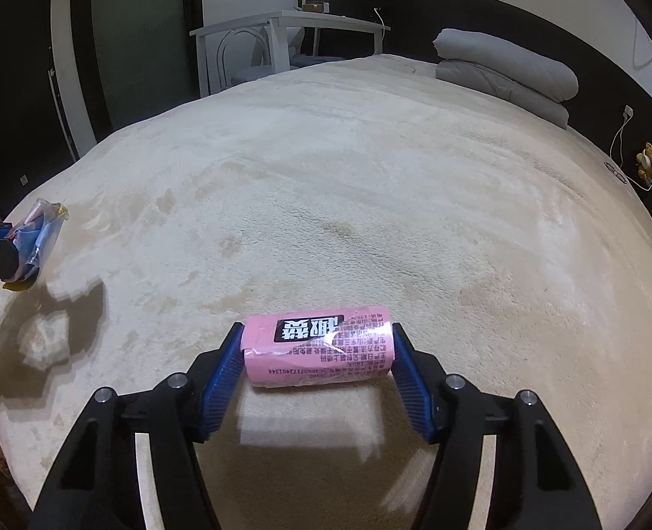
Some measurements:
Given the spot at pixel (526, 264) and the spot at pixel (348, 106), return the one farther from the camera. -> spot at pixel (348, 106)
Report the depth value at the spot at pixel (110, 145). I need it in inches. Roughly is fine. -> 12
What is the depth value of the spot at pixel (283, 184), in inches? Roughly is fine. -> 8
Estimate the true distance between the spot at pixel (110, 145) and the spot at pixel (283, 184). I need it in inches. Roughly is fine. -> 15
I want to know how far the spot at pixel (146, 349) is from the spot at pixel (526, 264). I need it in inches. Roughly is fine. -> 10
